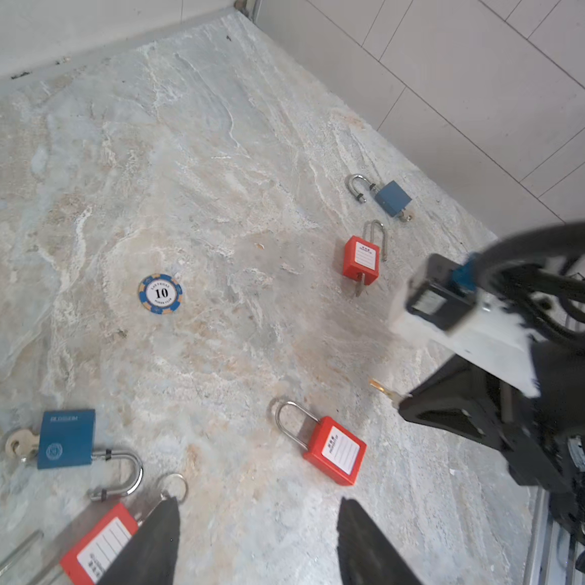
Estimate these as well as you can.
Compared to the small lock at (333, 449), does the blue poker chip at (162, 295) lie to the left or the right in this wrist-camera image?
=> left
Ignoring horizontal offset, is the small lock at (333, 449) down or up from the blue poker chip at (162, 295) in the frame?
=> down
